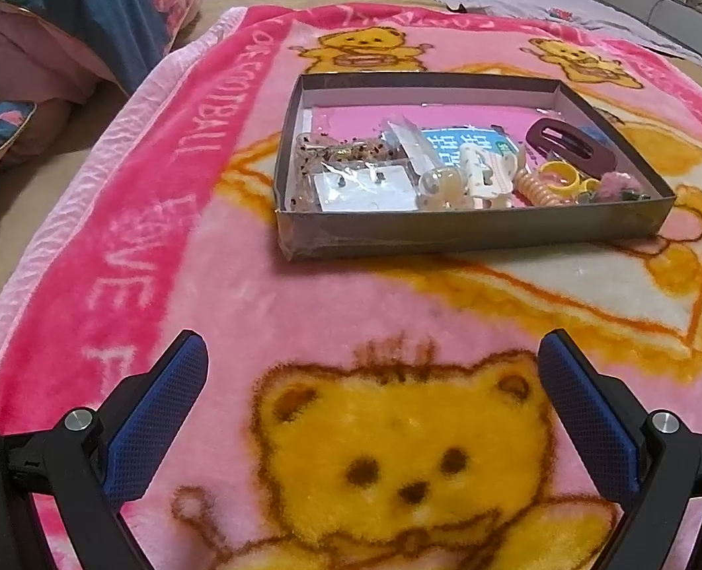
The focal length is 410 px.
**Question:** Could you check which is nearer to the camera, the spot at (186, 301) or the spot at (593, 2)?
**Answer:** spot at (186, 301)

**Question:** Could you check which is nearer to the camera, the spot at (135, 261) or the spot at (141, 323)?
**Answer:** spot at (141, 323)

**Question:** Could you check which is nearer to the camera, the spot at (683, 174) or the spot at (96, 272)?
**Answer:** spot at (96, 272)

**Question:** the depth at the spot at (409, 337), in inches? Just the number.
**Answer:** 8.6

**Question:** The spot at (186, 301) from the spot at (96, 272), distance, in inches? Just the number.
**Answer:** 3.3

